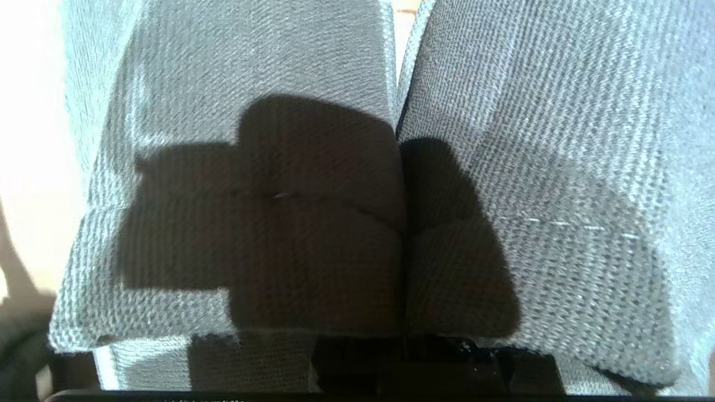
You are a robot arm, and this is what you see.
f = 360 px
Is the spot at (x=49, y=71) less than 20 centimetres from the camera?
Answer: No
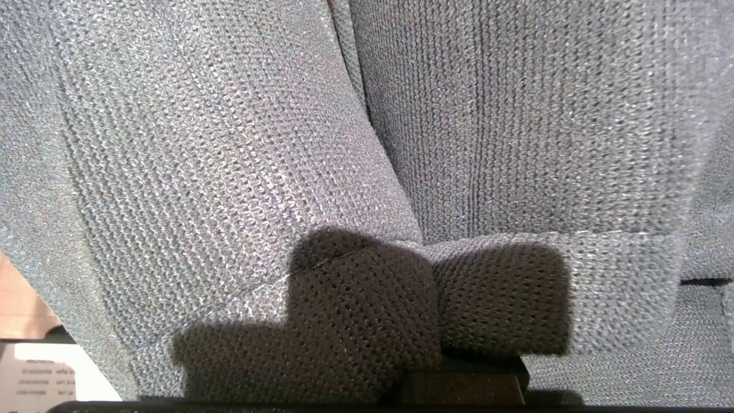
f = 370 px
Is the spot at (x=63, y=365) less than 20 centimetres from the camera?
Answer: No
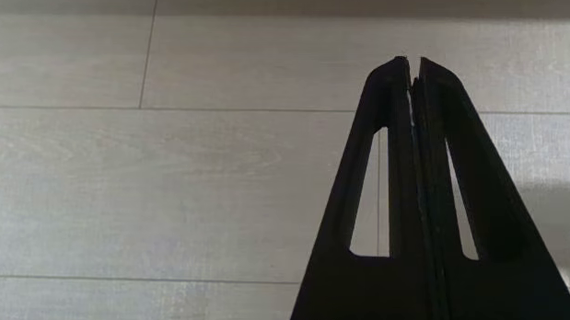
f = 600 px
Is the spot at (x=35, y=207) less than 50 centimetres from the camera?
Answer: No
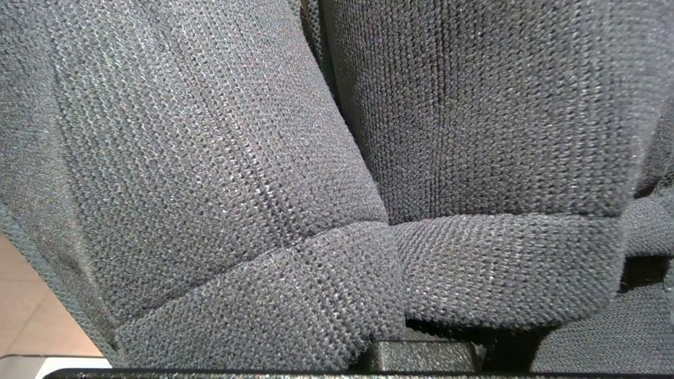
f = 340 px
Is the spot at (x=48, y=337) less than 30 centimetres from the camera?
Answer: No
